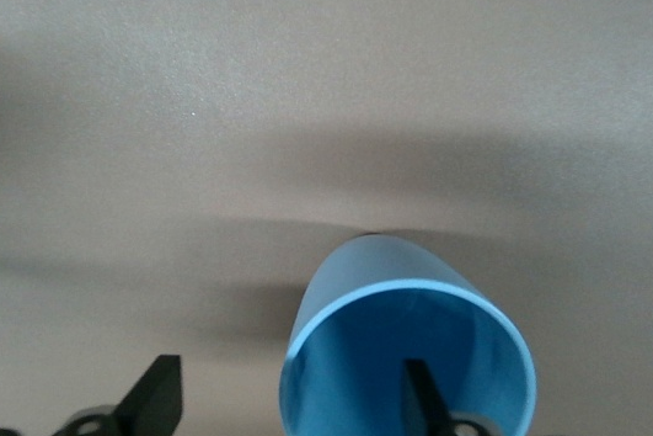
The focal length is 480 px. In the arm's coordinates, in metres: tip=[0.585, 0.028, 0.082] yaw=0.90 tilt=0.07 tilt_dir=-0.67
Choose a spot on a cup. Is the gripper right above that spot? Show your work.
Cup: pixel (348, 319)
Where the gripper would land: (291, 393)
Offset right in the picture: about 0.025 m
Offset up in the picture: about -0.009 m (measured parallel to the ground, though from here the point appears above the landing spot)
Picture right, in the arm's axes = (cos(yaw), sin(yaw)) = (cos(0.90), sin(0.90)) = (0.622, 0.783)
Picture up, in the arm's axes = (-sin(yaw), cos(yaw)) = (-0.783, 0.622)
Move = offset right * picture right + offset up * picture up = 0.025 * (0.622, 0.783) + (-0.009) * (-0.783, 0.622) = (0.023, 0.014) m
Goal = tip + move = (0.585, 0.028) + (0.023, 0.014) = (0.608, 0.042) m
Length of the move = sqrt(0.023^2 + 0.014^2) = 0.027 m
Lined up (within 0.02 m)? 0.027 >= 0.02, so no
